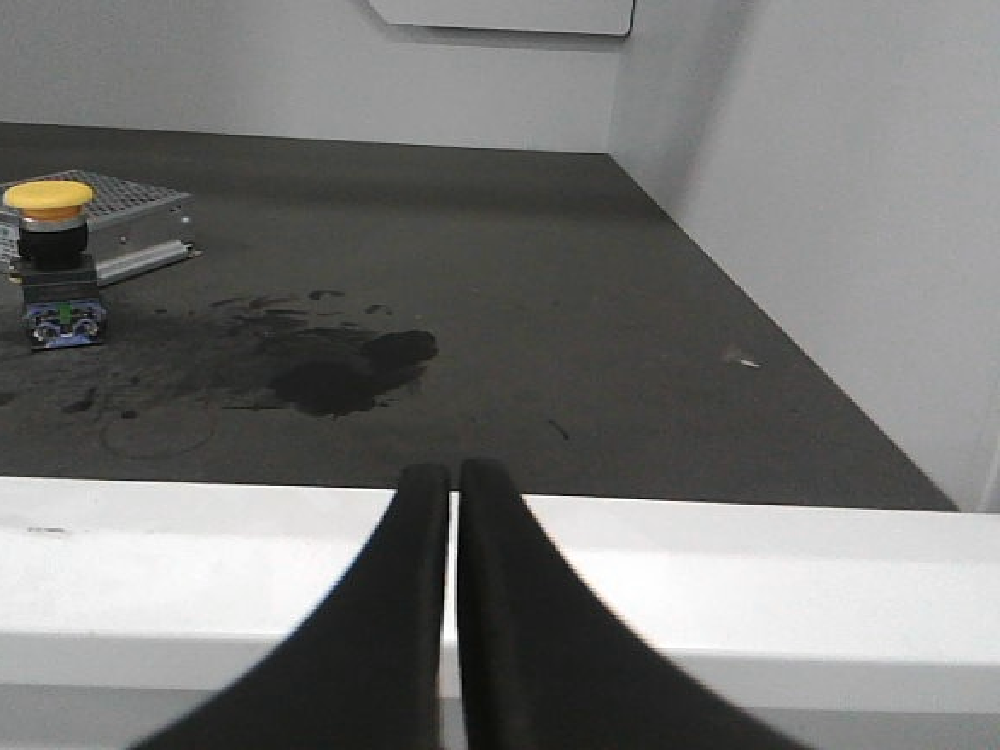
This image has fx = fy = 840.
Prompt: sideways move needed to align with the yellow-capped push-button at x=50, y=200?
A: right: 7.1 inches B: left: 7.1 inches
Response: B

Prompt: Estimate the camera's range to the yellow-capped push-button at x=50, y=200.
A: 15.1 inches B: 9.8 inches
Response: A

